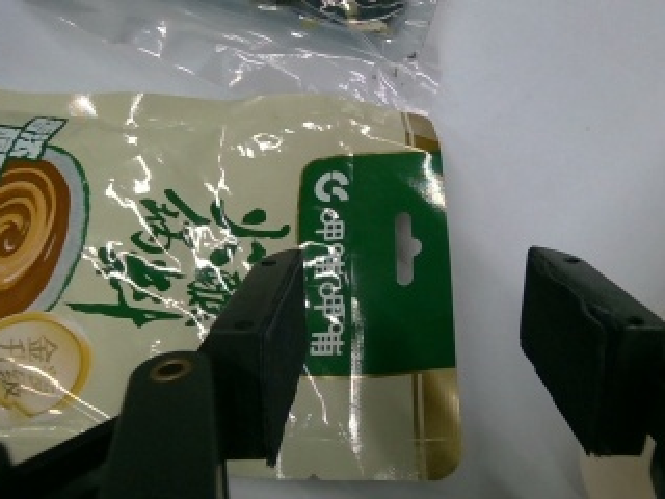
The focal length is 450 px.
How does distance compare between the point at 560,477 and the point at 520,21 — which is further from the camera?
the point at 520,21

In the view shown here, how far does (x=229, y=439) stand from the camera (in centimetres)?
7.1

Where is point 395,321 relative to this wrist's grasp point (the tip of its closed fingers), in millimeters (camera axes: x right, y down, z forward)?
(-1, 14, 17)

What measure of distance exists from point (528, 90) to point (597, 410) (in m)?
0.15

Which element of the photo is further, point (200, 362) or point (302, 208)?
point (302, 208)

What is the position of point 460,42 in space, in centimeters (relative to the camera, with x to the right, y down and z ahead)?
(5.6, -9.0, 19.1)

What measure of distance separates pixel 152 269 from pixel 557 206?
0.14 metres

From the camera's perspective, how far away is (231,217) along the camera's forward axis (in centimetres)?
15.3

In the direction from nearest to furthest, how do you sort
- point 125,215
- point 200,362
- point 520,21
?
point 200,362 → point 125,215 → point 520,21

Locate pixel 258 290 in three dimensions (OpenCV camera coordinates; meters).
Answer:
(-0.013, 0.007, 0.085)

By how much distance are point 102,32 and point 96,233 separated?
0.10 metres

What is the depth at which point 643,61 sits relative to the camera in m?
0.19

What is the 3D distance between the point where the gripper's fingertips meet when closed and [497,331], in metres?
0.05

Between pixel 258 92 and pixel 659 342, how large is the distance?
0.16 m

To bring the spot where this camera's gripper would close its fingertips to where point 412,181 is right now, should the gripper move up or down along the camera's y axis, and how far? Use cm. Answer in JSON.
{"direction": "up", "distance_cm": 2.9}

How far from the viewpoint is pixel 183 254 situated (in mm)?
146

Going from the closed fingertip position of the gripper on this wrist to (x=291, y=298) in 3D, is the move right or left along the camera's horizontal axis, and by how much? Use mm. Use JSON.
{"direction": "left", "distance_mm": 27}

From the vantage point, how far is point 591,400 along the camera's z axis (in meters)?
0.07

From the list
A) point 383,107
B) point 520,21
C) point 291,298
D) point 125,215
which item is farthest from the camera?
point 520,21

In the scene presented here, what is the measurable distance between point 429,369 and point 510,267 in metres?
0.05

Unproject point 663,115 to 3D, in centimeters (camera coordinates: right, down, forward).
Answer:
(13.8, -5.6, 17.4)

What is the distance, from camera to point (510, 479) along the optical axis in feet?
0.41

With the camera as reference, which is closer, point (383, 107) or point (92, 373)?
point (92, 373)

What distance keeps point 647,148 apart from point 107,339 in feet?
0.67

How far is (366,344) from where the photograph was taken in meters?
0.13

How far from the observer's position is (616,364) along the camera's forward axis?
0.213ft

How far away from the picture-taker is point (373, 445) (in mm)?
116
